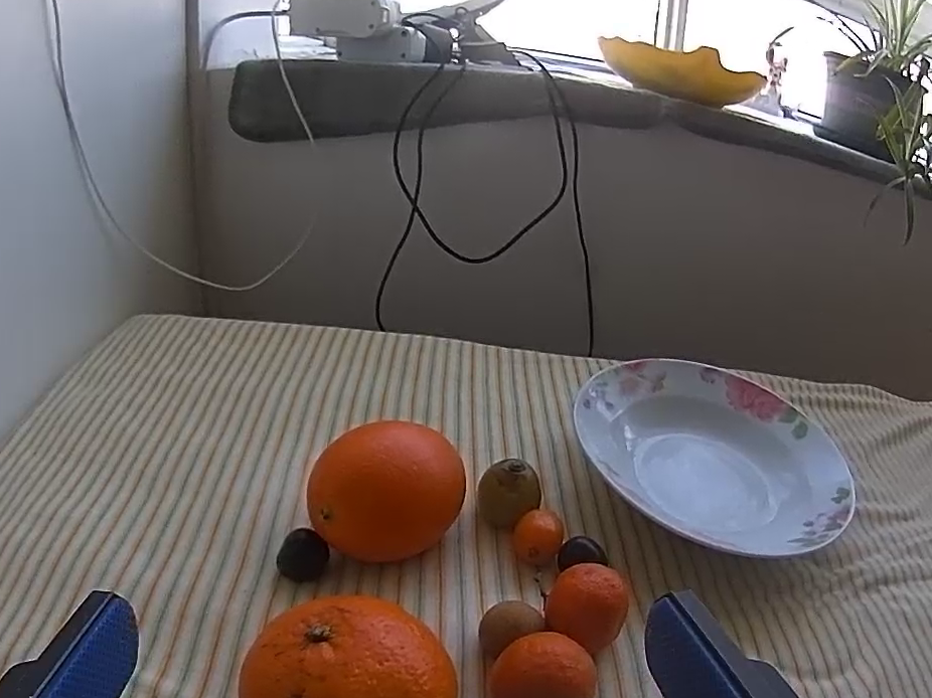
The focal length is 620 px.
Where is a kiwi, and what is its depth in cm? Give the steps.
Pixel: (506, 492)
Endpoints: (479, 514), (534, 470)
Span in pixels = √((534 − 479)² + (514 − 470)²) = 70 px
Actual span ≈ 3.5 cm
Depth = focal length × actual span / span in pixels = 620 × 3.5 / 70 = 31.0 cm
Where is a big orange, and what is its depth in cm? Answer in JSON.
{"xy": [344, 691], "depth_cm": 17.4}
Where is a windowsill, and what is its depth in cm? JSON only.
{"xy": [344, 97], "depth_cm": 53.2}
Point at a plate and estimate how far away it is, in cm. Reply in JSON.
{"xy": [719, 460], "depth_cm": 34.7}
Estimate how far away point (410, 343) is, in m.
0.452
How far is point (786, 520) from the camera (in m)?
0.291
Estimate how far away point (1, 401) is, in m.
0.342
